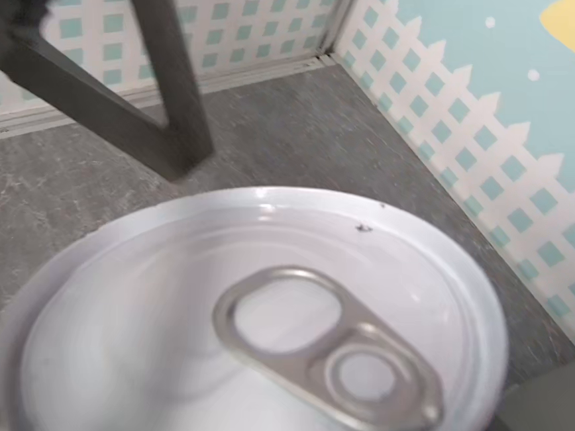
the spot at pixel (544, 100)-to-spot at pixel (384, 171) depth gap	4 inches
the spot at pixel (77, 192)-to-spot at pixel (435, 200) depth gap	8 inches
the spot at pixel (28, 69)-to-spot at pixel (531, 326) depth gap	22 inches
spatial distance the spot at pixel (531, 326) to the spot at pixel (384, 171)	11 inches
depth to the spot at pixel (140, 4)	4 inches
